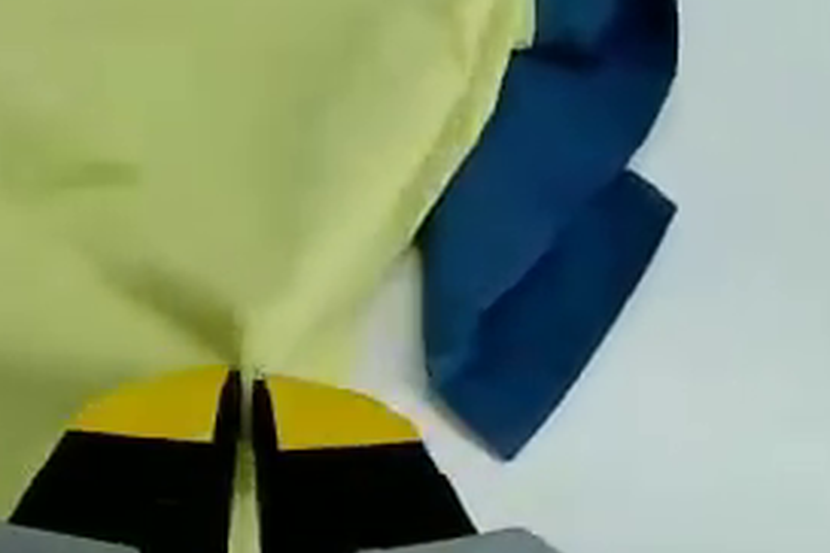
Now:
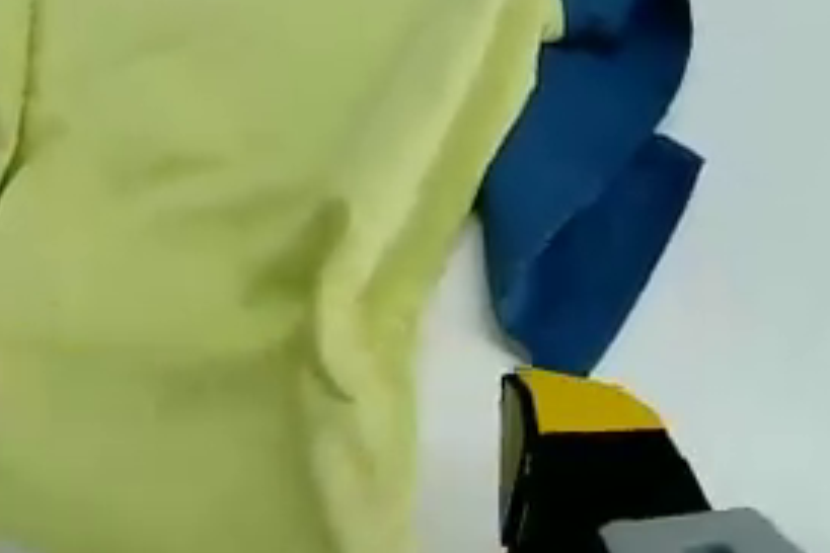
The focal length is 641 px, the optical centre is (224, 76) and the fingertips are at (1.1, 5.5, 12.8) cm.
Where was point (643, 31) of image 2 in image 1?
[622, 47]
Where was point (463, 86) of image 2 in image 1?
[413, 92]
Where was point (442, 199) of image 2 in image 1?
[376, 224]
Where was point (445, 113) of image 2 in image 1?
[388, 123]
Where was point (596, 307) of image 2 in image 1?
[540, 374]
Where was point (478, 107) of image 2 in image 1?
[429, 120]
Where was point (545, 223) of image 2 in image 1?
[494, 267]
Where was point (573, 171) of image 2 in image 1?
[530, 207]
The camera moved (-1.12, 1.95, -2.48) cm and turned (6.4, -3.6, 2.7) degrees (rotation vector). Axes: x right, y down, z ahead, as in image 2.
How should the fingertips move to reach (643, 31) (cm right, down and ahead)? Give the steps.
Match in image 1: (622, 47)
Lens distortion: significant, but it mostly cancels in the depth
Without the rotation = (622, 47) rotated by (-6.4, 3.6, -2.7) degrees = (680, 98)
Disparity in y = 98 - 31 = 67 px
Pixels from centre = 98 - 76 = 22 px
Depth = (focal length × move down - pixels from centre × move ahead) / disparity = (641 × 1.95 - 22 × (-2.48)) / 67 = (1249.95 - (-54.56)) / 67 = 1304.51 / 67 = 19.5 cm
Right of the camera ≈ 15.1 cm
Down from the camera ≈ -1.6 cm
Offset = (right, down, depth) - fingertips = (15.1, -1.6, 19.5) - (1.1, 5.5, 12.8) = (14.0, -7.1, 6.7) cm
Between the fingers? no
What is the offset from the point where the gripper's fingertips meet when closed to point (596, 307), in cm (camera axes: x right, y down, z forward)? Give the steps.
Match in image 1: (540, 374)
Lens distortion: significant, but it mostly cancels in the depth
Without the rotation = (540, 374) rotated by (-6.4, 3.6, -2.7) degrees = (630, 461)
Disparity in y = 461 - 307 = 154 px
Pixels from centre = 461 - 76 = 385 px
Depth = (focal length × move down - pixels from centre × move ahead) / disparity = (641 × 1.95 - 385 × (-2.48)) / 154 = (1249.95 - (-954.8)) / 154 = 2204.75 / 154 = 14.3 cm
Right of the camera ≈ 10.0 cm
Down from the camera ≈ 6.2 cm
Offset = (right, down, depth) - fingertips = (10.0, 6.2, 14.3) - (1.1, 5.5, 12.8) = (8.9, 0.7, 1.5) cm
Between the fingers? no
